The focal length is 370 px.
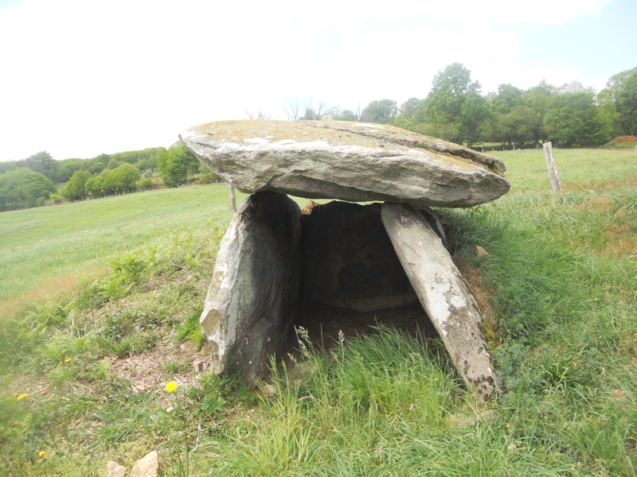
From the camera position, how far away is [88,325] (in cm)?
509

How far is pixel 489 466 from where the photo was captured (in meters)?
2.34

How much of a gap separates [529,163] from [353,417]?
92.1 ft

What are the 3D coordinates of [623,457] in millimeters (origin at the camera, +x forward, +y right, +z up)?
(2297, 1908, -1374)

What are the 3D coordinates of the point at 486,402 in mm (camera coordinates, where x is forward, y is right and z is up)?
(3082, 1409, -1382)

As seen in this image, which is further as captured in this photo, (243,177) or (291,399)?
(243,177)

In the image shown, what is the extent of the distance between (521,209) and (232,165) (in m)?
6.08

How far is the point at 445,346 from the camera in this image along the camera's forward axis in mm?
3510

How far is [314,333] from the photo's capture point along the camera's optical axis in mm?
5055

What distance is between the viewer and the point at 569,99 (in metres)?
44.7

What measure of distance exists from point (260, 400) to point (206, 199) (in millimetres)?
27495

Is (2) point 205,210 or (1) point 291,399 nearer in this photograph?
(1) point 291,399

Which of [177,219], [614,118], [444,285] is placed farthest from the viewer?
[614,118]

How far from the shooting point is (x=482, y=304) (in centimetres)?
404

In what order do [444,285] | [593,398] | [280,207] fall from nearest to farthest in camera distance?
[593,398]
[444,285]
[280,207]

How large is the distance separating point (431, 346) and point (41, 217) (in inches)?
501

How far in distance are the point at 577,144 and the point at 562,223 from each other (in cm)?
4720

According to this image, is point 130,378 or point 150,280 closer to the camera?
point 130,378

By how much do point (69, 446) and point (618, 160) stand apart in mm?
25344

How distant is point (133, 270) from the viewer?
20.3ft

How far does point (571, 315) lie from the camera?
400cm

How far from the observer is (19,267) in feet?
26.1

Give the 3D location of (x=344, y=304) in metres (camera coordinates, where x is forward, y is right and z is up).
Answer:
(5.73, 0.40, -1.04)
